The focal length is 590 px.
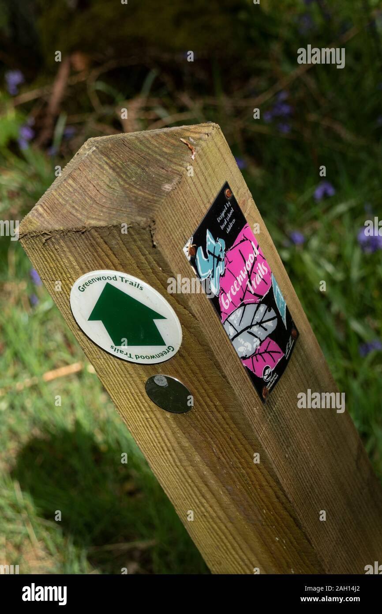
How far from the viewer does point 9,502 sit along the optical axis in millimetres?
2252

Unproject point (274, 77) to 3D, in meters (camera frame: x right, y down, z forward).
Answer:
(0.51, -1.39, 3.60)

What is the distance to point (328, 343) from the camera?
2336 millimetres

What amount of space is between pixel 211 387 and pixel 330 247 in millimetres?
1868

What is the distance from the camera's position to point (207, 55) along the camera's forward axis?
3742 mm

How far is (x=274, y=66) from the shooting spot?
10.1ft

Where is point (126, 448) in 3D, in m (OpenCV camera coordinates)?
(-0.24, 0.52, 2.20)

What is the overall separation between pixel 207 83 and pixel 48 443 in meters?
2.48

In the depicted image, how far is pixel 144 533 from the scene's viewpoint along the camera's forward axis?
205 cm

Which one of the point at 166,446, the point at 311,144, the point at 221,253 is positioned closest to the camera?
the point at 221,253

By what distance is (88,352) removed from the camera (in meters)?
1.09

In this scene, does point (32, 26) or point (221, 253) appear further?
point (32, 26)

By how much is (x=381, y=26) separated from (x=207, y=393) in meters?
2.96

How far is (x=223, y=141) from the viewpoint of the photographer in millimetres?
1065

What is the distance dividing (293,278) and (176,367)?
1604mm

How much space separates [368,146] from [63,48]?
2.22m

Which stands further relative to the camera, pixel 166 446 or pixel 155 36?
pixel 155 36

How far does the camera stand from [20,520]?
2.19 m

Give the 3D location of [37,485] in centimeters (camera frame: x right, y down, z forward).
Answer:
(-58, 67, 223)

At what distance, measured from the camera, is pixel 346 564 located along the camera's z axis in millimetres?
1328

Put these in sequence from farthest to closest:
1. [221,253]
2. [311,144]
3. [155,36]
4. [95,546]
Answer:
[155,36] > [311,144] > [95,546] > [221,253]

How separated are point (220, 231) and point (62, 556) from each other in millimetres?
1563

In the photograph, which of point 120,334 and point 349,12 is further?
point 349,12
